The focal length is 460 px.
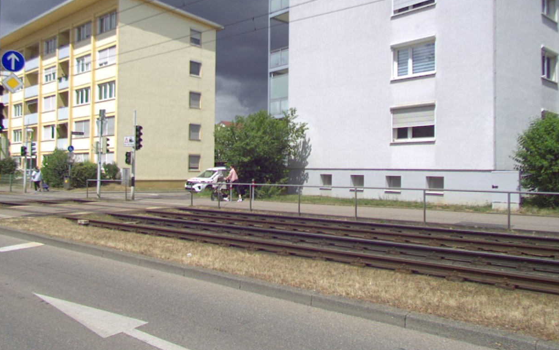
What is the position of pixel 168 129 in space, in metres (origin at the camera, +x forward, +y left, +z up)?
(36.22, 8.98, 3.58)

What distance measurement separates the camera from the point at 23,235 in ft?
29.7

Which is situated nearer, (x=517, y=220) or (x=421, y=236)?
(x=421, y=236)

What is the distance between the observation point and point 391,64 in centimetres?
1960

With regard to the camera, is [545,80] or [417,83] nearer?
[417,83]

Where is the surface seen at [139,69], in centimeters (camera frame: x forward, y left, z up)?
(3403, 1074, 786)

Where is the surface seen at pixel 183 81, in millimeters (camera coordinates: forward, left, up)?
(37356, 8058, 7560)

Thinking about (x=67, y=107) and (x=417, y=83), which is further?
(x=67, y=107)

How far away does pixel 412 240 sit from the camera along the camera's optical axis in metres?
10.2

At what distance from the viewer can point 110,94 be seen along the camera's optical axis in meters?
34.3

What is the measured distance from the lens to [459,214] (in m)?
14.9

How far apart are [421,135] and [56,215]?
16672mm

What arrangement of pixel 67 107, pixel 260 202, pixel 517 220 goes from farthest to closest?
pixel 67 107, pixel 260 202, pixel 517 220

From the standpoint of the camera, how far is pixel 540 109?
19783mm

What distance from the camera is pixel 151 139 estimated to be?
3487 centimetres

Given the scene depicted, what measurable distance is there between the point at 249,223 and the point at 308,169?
10.5 metres

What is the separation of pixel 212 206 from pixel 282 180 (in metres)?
4.70

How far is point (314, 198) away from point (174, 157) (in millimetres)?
18549

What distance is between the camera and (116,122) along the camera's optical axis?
107 ft

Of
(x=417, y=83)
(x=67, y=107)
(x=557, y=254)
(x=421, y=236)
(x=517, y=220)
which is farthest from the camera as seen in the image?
(x=67, y=107)

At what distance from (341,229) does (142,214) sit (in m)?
7.42

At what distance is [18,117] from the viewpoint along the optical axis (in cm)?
4505

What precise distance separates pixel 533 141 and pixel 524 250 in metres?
7.60
